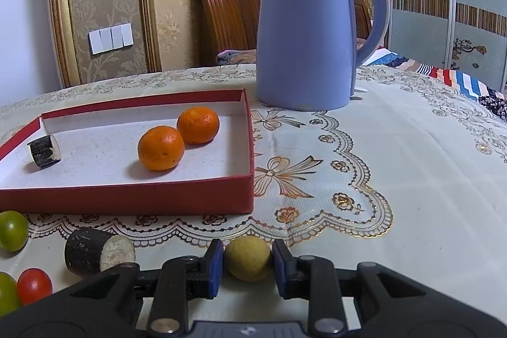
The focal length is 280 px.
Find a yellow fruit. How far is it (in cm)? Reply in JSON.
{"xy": [248, 258], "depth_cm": 12.9}
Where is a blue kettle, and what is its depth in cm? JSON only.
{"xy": [307, 27], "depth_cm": 32.5}
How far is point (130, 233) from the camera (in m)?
0.190
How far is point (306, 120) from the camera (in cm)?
34.6
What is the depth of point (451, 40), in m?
2.343
